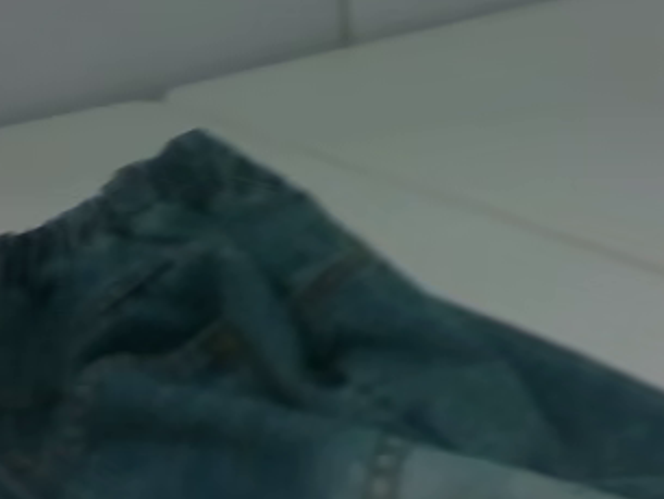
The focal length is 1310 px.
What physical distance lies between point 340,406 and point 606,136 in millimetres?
376

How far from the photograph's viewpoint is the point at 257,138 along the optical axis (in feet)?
2.742

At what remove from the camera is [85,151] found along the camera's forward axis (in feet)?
2.748

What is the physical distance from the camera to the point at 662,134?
0.796m

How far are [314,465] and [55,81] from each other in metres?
0.569

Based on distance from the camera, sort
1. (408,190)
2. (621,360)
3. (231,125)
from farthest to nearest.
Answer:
(231,125)
(408,190)
(621,360)

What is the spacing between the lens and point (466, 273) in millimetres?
605

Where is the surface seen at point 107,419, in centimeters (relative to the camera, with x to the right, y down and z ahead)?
(-8.2, 6.2, 48.5)

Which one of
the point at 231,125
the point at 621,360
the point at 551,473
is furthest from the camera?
the point at 231,125

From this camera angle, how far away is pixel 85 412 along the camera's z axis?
0.489 meters

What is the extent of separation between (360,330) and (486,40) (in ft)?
1.944

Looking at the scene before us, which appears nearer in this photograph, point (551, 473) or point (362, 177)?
point (551, 473)

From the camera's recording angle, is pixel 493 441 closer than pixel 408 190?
Yes

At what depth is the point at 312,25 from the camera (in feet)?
3.437

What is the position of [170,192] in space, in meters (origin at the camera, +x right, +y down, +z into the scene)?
(-0.070, -0.025, 0.573)

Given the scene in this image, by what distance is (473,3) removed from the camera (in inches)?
44.82

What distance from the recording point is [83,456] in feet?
1.515

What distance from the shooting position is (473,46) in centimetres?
105.2

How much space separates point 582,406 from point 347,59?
605 mm

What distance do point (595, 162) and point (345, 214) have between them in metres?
0.159

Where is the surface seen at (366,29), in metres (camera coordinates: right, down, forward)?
(0.029, -0.182, 1.080)

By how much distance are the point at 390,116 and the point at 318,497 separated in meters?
0.478

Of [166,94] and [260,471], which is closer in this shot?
[260,471]
